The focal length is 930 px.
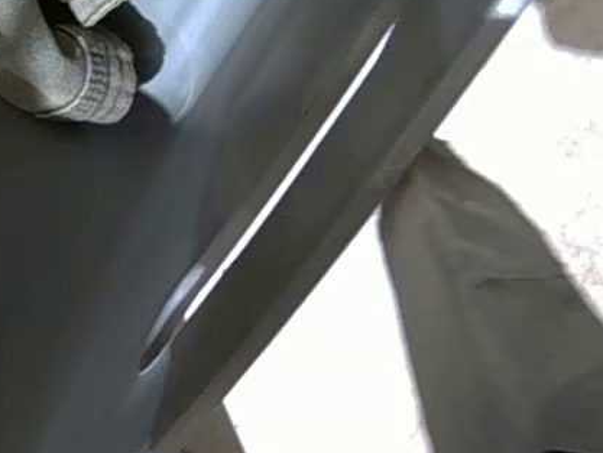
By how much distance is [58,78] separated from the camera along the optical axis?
13.04 inches

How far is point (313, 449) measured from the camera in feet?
1.64

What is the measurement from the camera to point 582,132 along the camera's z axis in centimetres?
41.6

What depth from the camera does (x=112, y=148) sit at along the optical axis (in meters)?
0.35

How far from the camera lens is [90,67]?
1.094 ft

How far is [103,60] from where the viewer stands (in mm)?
338

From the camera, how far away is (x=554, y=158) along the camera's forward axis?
42.2 cm

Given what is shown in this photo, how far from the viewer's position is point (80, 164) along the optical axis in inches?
13.60
